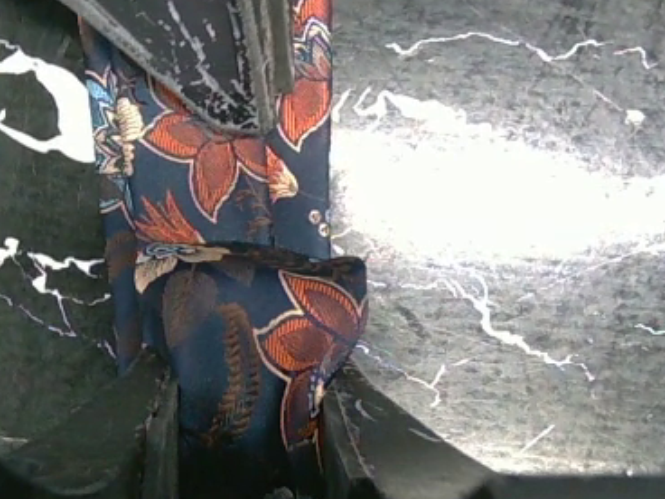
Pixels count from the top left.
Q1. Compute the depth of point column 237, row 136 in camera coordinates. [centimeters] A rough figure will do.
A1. 14 cm

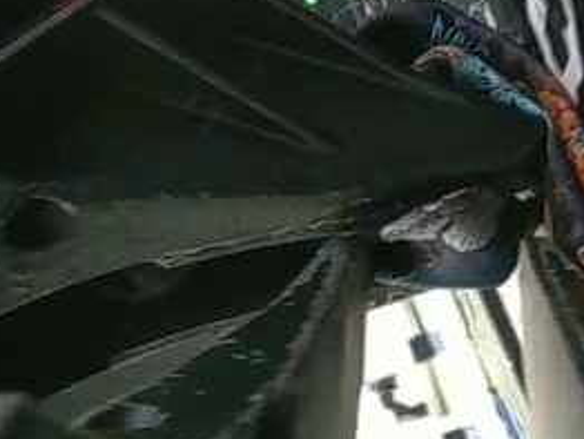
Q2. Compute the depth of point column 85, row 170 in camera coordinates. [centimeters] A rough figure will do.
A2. 14 cm

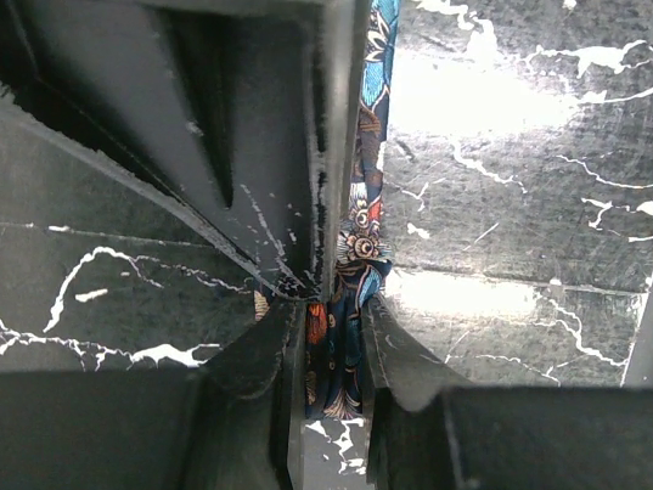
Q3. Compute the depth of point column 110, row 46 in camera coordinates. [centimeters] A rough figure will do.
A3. 7 cm

